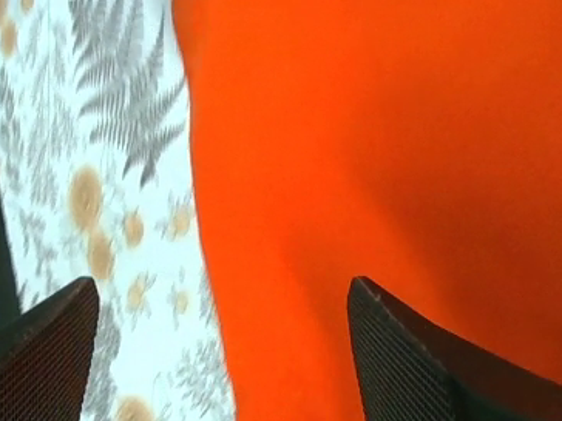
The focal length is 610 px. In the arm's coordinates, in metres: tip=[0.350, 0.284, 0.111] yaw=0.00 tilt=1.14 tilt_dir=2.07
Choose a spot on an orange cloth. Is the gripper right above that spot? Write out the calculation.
Orange cloth: pixel (451, 39)
Going straight down, the gripper lands at: (390, 277)
Offset right in the picture ≈ 0.024 m
Offset up in the picture ≈ 0.075 m
Picture right, in the arm's axes = (cos(yaw), sin(yaw)) = (cos(0.00), sin(0.00)) = (1.000, 0.000)
Picture up, in the arm's axes = (-sin(yaw), cos(yaw)) = (0.000, 1.000)
Move = offset right × picture right + offset up × picture up = 0.024 × (1.000, 0.000) + 0.075 × (0.000, 1.000) = (0.024, 0.075) m
Goal = tip + move = (0.350, 0.284) + (0.024, 0.075) = (0.374, 0.359) m
Length of the move = √(0.024² + 0.075²) = 0.079 m
Lined up (within 0.02 m)? 0.079 ≥ 0.02, so no
